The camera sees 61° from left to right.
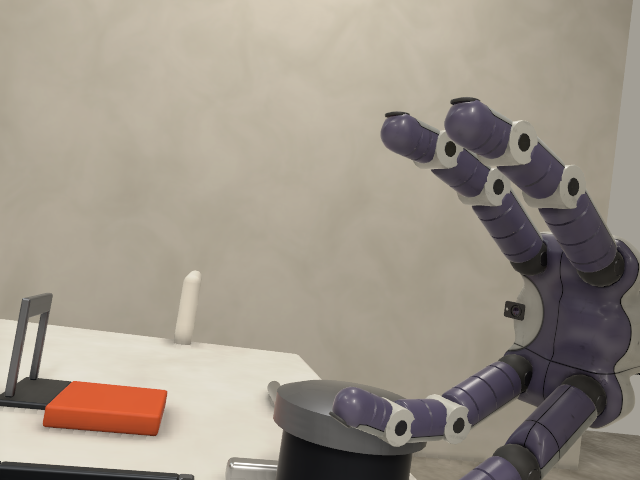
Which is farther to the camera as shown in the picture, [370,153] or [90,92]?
[370,153]

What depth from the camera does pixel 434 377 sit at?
3130 mm

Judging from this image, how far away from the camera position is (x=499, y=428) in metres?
3.206

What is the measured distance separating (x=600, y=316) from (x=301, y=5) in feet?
9.834

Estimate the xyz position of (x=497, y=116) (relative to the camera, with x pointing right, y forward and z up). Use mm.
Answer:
(100, 304, 70)

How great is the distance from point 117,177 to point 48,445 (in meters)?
2.461

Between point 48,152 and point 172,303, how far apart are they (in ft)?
3.246

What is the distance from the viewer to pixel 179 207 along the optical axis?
9.378 ft

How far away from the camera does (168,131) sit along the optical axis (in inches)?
112.53

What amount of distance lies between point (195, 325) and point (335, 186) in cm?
108.0

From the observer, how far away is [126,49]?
111.26 inches

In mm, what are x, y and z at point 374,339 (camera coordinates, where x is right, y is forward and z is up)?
(310, 3061, -566)

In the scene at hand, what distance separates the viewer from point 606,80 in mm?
3433

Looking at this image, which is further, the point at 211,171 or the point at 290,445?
the point at 211,171

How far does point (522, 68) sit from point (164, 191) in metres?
2.265

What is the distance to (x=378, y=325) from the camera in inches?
120.80

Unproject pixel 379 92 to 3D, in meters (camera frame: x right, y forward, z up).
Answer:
(0.344, 3.112, 0.853)

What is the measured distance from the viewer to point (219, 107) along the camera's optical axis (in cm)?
291.8

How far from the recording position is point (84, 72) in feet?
9.118

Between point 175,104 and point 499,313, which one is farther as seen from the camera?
point 499,313

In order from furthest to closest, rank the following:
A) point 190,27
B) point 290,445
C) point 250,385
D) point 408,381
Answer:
point 408,381 > point 190,27 > point 250,385 > point 290,445

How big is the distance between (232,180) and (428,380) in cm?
159.8

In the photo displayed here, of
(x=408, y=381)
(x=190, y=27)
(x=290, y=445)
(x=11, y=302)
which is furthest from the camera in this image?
(x=408, y=381)
